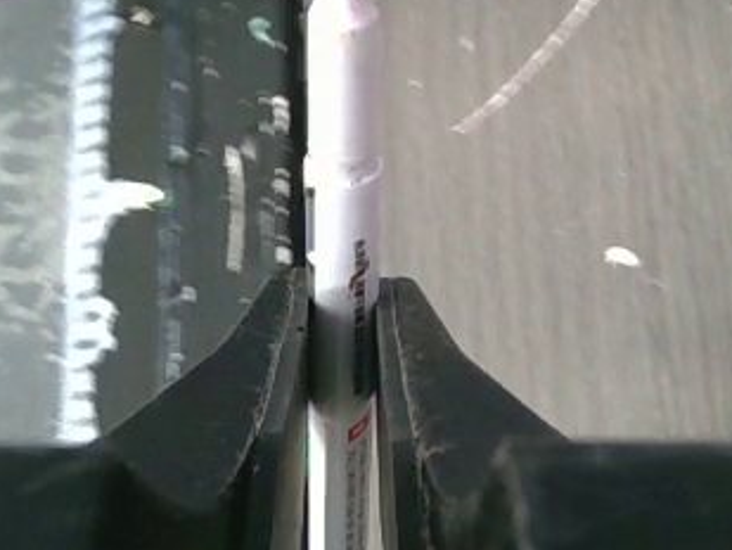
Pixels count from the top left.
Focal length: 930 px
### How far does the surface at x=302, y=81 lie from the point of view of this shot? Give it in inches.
The depth is 14 in.

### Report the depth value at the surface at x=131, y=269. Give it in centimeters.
Depth: 39 cm.

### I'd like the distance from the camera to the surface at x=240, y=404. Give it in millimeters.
Depth: 92 mm.

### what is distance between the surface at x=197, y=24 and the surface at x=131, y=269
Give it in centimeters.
~11 cm

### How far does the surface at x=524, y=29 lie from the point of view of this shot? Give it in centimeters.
I'd estimate 30 cm.

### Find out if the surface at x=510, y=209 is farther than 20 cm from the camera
Yes

